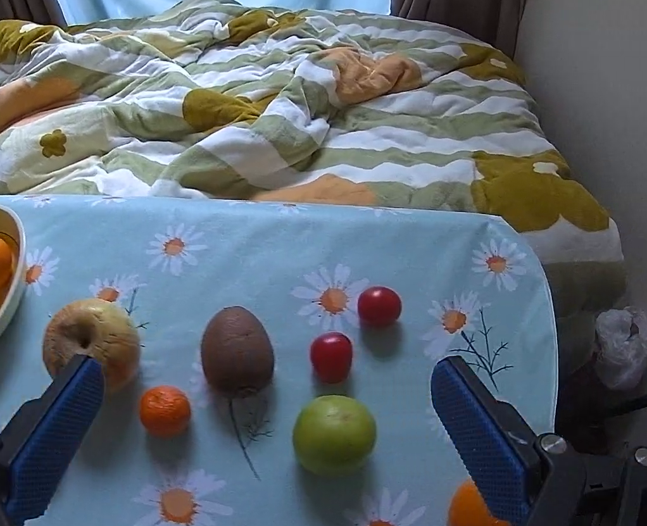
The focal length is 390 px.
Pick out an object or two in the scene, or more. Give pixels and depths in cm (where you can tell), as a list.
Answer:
- kiwi (237,342): 24.6 cm
- table (511,273): 32.0 cm
- striped flowered quilt (238,115)
- white plastic bag (625,333)

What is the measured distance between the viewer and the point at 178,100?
67.5 centimetres

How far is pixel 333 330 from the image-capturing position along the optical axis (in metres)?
0.292

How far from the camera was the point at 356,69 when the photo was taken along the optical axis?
0.766 metres

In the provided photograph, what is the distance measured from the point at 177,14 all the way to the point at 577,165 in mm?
1216

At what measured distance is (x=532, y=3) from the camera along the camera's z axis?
34.36 inches

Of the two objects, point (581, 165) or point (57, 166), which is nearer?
point (57, 166)

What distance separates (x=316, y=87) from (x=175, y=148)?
29.6 cm

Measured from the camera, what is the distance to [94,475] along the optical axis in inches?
8.43

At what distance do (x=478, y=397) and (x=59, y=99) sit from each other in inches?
39.84

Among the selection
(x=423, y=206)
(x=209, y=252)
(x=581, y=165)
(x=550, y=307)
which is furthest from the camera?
(x=581, y=165)

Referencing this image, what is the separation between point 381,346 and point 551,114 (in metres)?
0.989

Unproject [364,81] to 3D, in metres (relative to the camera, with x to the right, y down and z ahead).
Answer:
(0.098, -0.383, 0.763)

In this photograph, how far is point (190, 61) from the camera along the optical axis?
34.46 inches

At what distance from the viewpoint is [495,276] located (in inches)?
12.72

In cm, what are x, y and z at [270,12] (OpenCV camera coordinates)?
(-13.8, -76.5, 100.4)

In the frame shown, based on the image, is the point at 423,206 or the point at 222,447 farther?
the point at 423,206

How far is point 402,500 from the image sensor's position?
22.3cm
